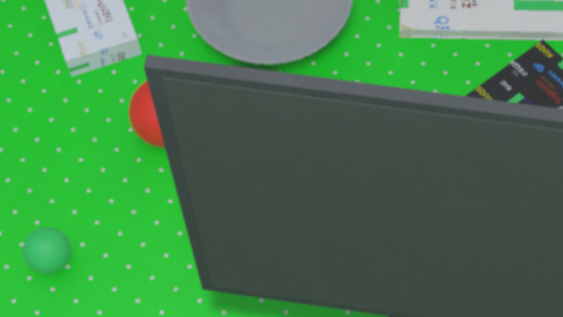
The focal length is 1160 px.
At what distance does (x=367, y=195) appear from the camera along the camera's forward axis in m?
0.698

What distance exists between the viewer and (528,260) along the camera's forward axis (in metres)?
0.740

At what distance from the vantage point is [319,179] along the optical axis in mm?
691

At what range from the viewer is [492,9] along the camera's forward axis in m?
1.115

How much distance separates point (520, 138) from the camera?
60.8cm

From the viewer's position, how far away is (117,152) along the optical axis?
107.1 centimetres

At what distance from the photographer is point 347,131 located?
2.081 ft

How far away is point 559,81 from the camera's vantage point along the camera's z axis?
1076 mm
